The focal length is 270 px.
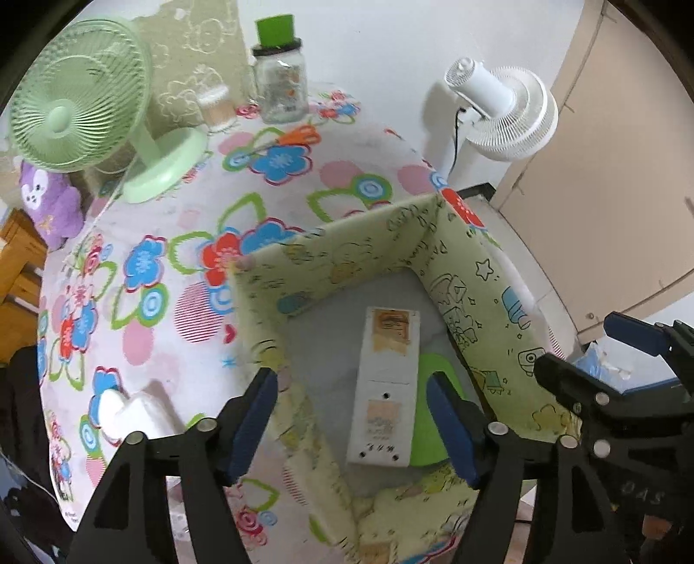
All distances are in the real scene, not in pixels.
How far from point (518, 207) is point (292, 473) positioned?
138.8 centimetres

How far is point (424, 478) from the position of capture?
17.0cm

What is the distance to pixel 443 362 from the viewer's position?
206 millimetres

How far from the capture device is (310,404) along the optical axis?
191mm

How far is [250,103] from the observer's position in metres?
0.381

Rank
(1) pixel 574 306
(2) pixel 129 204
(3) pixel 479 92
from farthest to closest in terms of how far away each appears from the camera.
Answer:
(1) pixel 574 306, (3) pixel 479 92, (2) pixel 129 204

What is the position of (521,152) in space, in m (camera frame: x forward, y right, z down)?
(0.437, 0.386, -0.339)

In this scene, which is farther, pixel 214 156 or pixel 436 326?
pixel 214 156

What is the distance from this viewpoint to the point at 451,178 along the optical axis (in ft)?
3.286

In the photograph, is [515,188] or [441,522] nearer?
[441,522]

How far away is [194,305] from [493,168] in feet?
4.363

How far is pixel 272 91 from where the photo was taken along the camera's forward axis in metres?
0.286

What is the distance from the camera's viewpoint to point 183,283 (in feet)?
0.807

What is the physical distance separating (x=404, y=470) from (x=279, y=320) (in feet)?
0.518

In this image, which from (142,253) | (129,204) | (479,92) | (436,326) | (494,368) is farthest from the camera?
(479,92)

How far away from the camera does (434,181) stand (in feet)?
0.992

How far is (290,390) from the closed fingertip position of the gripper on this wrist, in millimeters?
42

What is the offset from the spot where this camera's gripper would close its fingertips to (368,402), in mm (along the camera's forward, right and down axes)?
(46, 13, 34)

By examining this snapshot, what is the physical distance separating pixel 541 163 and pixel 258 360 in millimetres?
1259

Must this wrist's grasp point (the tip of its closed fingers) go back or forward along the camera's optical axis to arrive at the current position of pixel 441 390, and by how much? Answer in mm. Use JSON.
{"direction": "back", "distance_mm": 38}

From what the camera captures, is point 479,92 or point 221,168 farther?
point 479,92

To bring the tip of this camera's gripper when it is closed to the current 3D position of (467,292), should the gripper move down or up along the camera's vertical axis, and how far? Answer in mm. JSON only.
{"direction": "up", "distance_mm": 42}

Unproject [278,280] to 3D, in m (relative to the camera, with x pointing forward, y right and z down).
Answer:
(0.171, -0.047, -0.014)

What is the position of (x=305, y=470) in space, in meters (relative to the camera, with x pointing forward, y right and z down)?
(0.109, -0.021, 0.081)

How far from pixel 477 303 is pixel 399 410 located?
0.296 feet

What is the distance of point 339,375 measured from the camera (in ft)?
0.689

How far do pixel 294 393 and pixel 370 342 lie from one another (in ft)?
0.230
